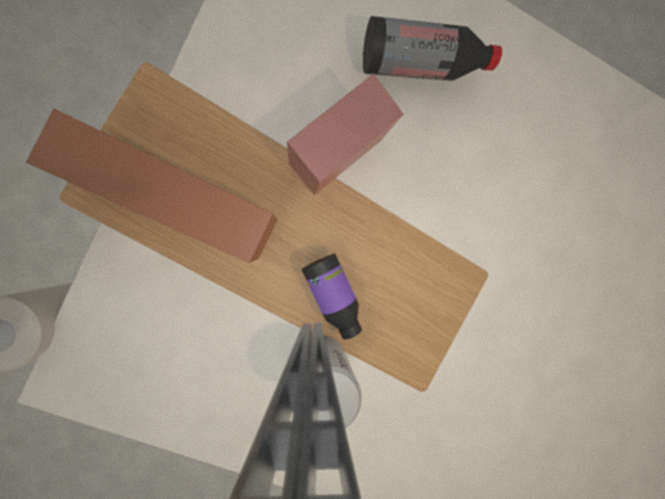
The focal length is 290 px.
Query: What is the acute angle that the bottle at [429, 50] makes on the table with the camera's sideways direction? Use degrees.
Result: 0
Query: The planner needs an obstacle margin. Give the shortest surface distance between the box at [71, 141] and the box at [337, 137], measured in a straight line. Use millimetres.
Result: 61
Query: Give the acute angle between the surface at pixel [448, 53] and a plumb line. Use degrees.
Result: 56
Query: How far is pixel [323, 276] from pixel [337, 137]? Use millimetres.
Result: 162
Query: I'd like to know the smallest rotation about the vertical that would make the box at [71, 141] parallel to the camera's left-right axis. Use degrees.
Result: 25
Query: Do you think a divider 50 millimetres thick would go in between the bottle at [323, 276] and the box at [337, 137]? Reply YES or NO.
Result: YES
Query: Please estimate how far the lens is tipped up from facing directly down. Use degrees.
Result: 8
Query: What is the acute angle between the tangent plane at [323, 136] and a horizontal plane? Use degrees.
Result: 0
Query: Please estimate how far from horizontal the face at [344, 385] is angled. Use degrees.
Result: 0
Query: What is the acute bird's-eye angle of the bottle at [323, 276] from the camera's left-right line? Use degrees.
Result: 65
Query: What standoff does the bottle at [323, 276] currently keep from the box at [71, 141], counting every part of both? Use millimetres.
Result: 57
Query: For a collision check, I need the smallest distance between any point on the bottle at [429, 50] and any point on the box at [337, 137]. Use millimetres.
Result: 40
